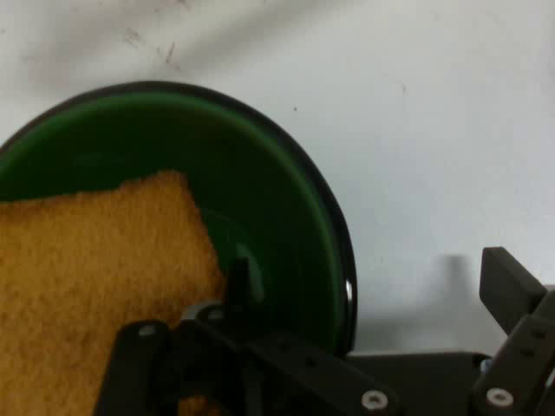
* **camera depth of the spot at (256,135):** 172 millimetres.
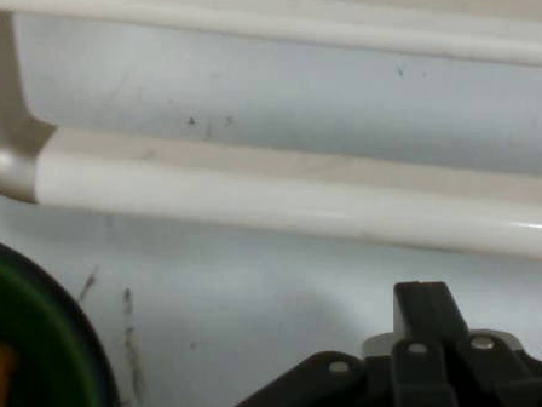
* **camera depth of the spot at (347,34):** 148 millimetres.
